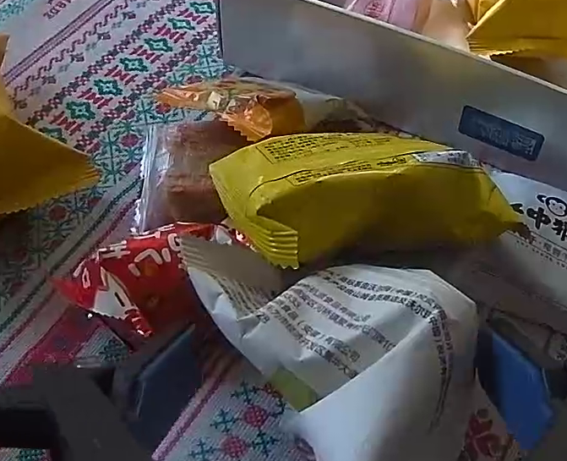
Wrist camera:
Looking at this photo, is the surface at x=201, y=441 or the surface at x=507, y=114 farther from where the picture was taken?
A: the surface at x=507, y=114
B: the surface at x=201, y=441
Answer:
A: the surface at x=507, y=114
Judging from the image, how far is the surface at x=422, y=250 from the surface at x=291, y=440?
A: 6.5 cm
B: 3.8 cm
Answer:
A: 6.5 cm
Where along the depth axis is the surface at x=291, y=440, counting from the camera?
A: 16.7 cm
B: 25.9 cm
Answer:
A: 16.7 cm
How far is it from the surface at x=220, y=164 over to the surface at x=507, y=114?
A: 88.4 cm
B: 10.2 cm
C: 21.0 cm
D: 43.0 cm
Answer:
B: 10.2 cm
Estimate the distance from the camera to the surface at x=554, y=268.
A: 36.8 cm
B: 18.2 cm
C: 74.3 cm
Answer:
B: 18.2 cm
What's the z-distance of the surface at x=47, y=185 from the camera?
A: 20.2 cm
B: 9.3 cm
C: 43.9 cm
D: 4.3 cm
Answer:
A: 20.2 cm
The surface at x=422, y=250 — depth?
A: 17.6 cm
B: 5.6 cm
C: 3.2 cm
D: 9.9 cm
Answer:
A: 17.6 cm
Depth reading at the surface at x=220, y=164?
A: 8.7 cm
B: 18.4 cm
C: 83.3 cm
D: 39.2 cm
Answer:
B: 18.4 cm
